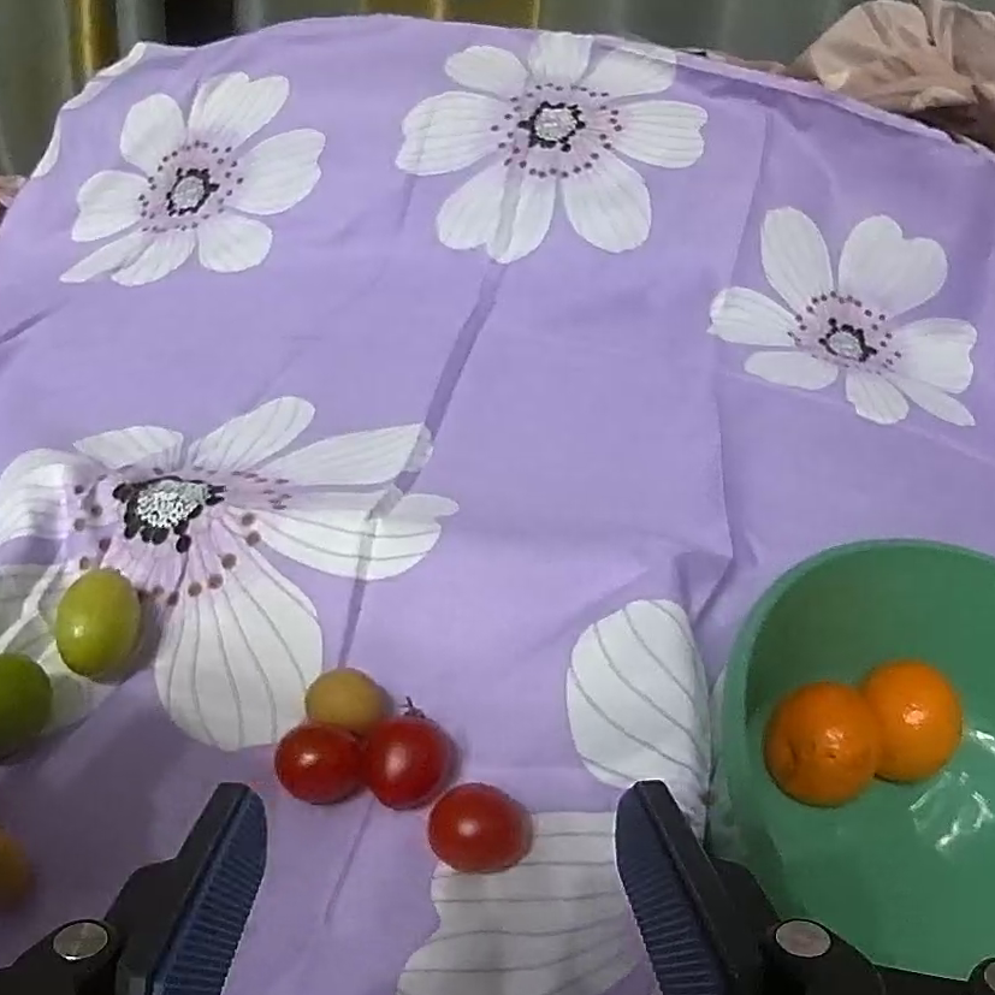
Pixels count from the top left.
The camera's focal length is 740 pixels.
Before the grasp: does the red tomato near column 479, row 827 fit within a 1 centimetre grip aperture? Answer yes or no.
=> no
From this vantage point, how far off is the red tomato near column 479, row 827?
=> about 21.1 centimetres
